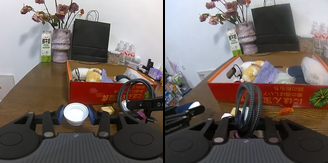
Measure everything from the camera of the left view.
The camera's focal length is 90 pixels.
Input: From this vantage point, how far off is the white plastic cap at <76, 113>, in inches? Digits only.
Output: 5.3
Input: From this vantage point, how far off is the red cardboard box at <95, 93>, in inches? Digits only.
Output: 9.1
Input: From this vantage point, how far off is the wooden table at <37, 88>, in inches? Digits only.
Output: 11.9
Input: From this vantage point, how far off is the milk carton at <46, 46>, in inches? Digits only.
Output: 23.3
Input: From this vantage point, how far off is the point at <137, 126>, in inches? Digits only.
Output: 2.5
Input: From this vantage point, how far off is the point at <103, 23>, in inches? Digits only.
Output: 21.5
